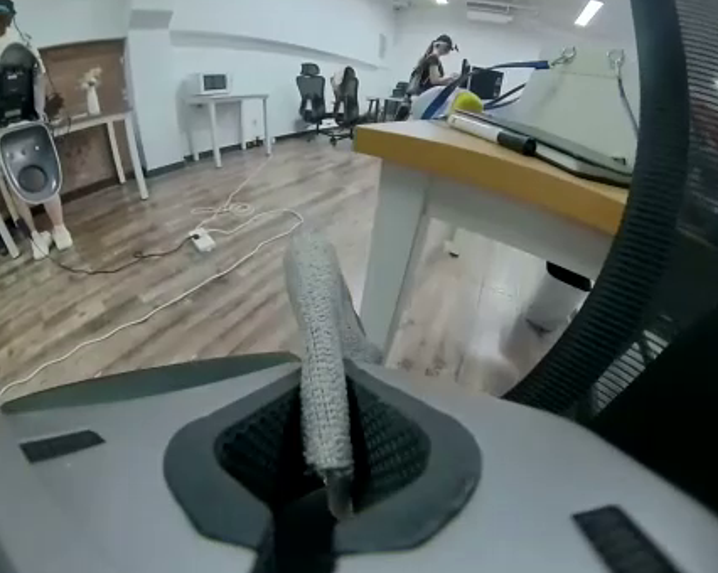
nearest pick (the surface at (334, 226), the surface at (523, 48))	surface at (334, 226)
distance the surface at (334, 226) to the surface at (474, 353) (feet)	3.5
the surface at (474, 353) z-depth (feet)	3.1
